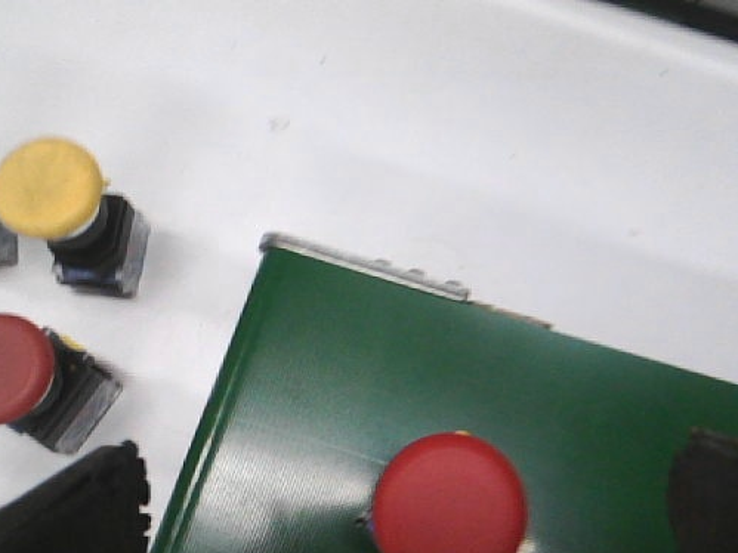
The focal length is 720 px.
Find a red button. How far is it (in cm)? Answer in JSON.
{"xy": [448, 506], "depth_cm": 17.7}
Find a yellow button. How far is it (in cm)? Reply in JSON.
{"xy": [48, 185], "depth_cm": 25.6}
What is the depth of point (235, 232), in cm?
33.6
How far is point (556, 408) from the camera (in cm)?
25.6
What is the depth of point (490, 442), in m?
0.25
